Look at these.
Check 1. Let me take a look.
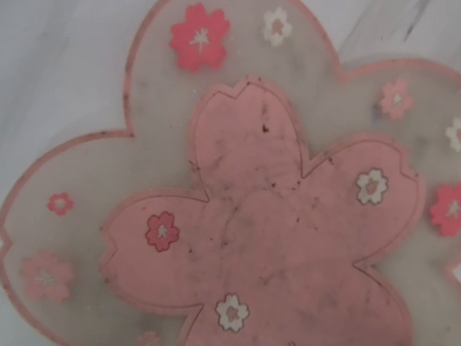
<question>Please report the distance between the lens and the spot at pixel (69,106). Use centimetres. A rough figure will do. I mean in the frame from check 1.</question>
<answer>It's about 10 centimetres away.</answer>
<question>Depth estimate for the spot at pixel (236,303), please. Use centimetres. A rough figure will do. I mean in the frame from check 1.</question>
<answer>Close to 9 centimetres.</answer>
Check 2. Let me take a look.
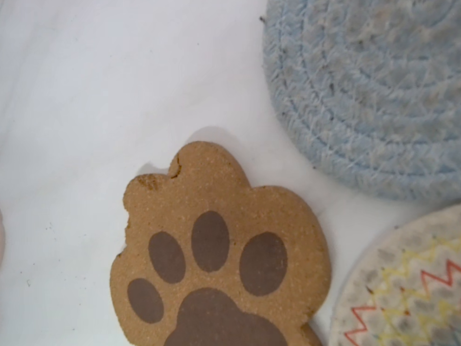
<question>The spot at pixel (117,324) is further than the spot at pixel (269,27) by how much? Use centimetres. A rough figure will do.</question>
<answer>Looks like 5 centimetres.</answer>
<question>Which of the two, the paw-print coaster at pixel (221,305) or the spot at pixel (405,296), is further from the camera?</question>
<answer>The paw-print coaster at pixel (221,305) is farther.</answer>
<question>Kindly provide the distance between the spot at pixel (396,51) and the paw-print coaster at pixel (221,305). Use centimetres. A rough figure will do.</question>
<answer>About 11 centimetres.</answer>
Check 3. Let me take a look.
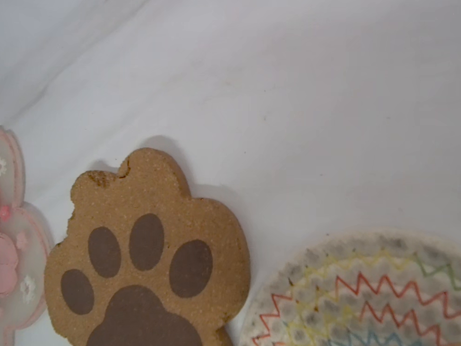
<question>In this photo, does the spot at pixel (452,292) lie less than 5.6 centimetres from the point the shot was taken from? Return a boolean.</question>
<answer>False</answer>
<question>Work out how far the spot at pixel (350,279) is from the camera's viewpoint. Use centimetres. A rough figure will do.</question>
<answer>The spot at pixel (350,279) sits about 10 centimetres away.</answer>
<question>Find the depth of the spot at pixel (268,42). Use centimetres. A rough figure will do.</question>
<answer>I'd say 13 centimetres.</answer>
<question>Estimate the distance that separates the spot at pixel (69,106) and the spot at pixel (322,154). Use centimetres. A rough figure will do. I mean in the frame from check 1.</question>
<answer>It comes to 8 centimetres.</answer>
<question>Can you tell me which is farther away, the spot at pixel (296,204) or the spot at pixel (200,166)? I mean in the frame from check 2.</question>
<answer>The farther one is the spot at pixel (200,166).</answer>
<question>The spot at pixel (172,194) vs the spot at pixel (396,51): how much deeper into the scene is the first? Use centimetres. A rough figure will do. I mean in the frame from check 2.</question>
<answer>About 5 centimetres further away.</answer>
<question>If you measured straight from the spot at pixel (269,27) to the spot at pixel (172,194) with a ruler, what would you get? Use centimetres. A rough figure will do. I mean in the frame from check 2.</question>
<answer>Around 8 centimetres, point to point.</answer>
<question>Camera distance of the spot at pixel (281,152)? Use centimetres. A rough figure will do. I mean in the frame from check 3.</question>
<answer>Approximately 12 centimetres.</answer>
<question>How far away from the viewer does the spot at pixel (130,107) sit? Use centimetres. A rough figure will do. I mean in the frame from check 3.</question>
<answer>The spot at pixel (130,107) sits about 17 centimetres away.</answer>
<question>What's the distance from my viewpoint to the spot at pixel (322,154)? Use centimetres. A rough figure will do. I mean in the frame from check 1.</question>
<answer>9 centimetres or so.</answer>
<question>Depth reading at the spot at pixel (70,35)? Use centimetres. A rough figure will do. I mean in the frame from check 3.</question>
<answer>19 centimetres.</answer>
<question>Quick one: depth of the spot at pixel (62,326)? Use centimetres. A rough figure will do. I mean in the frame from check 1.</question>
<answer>It's about 10 centimetres away.</answer>
